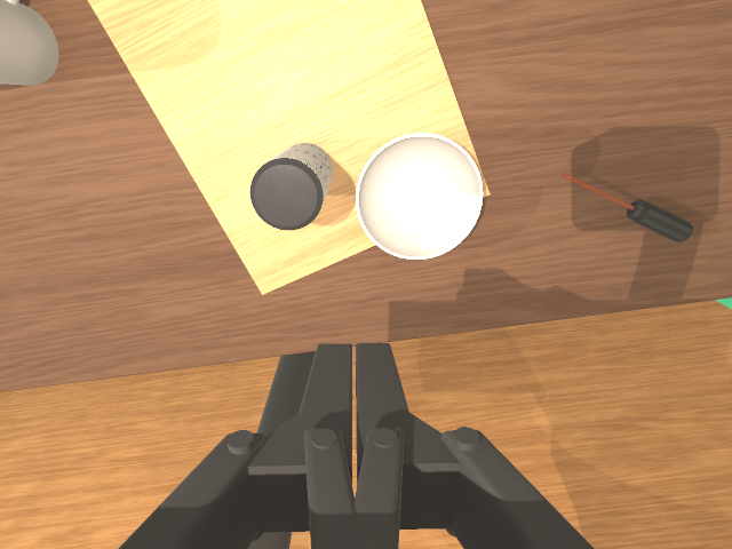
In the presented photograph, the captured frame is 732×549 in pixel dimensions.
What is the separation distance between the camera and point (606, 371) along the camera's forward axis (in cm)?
89.4

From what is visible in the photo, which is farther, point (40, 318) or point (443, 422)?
point (443, 422)

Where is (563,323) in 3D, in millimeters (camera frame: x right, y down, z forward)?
(480, 118, 1087)

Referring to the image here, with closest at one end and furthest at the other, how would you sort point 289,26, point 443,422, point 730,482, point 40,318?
1. point 289,26
2. point 40,318
3. point 730,482
4. point 443,422

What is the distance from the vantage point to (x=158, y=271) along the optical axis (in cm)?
48.4

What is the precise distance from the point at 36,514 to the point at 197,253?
631 millimetres

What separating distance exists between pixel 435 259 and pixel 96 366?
1.356 ft

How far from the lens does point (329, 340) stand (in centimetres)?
51.7

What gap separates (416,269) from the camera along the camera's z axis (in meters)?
0.487

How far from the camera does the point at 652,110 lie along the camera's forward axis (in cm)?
43.1

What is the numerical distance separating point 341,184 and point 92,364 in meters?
0.363

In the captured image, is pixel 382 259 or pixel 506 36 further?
pixel 382 259

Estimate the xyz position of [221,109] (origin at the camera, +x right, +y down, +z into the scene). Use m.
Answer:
(-0.137, -0.157, 0.424)

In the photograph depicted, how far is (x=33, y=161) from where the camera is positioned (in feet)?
1.445

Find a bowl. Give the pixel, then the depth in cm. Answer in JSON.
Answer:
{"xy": [419, 196], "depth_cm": 45.3}

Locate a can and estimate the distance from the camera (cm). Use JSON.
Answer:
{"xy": [292, 187], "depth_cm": 31.8}

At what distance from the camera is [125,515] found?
28.46 inches

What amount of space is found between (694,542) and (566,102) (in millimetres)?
560

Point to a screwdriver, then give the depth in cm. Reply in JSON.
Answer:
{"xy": [649, 215], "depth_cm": 44.6}

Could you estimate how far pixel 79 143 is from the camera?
17.12 inches
